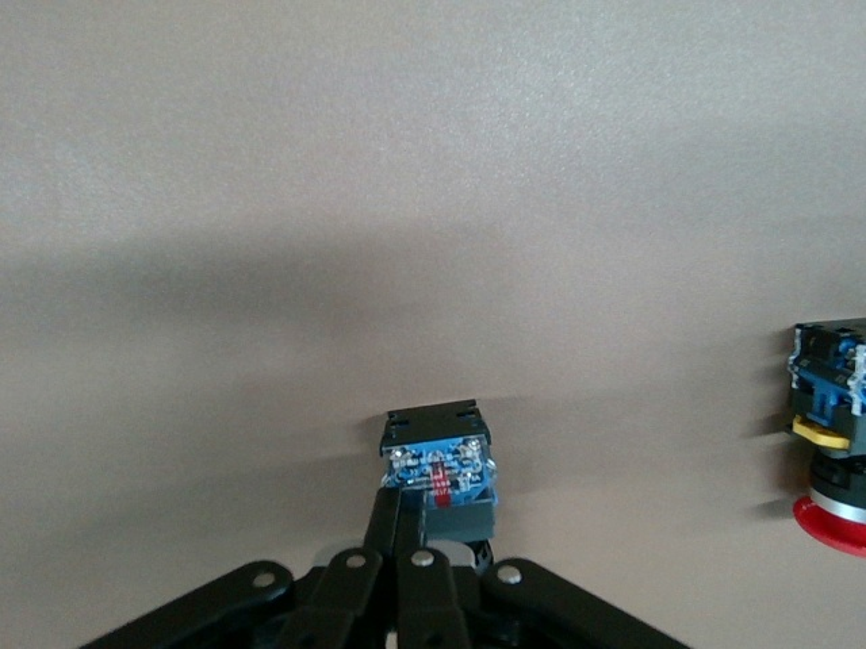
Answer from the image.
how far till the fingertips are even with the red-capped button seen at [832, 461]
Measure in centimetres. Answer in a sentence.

Measured along the approach axis, the fingertips are short of the red-capped button seen at [832, 461] by 1.3 cm.

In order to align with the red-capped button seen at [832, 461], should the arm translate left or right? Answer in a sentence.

In this image, the red-capped button seen at [832, 461] sits on the gripper's right.

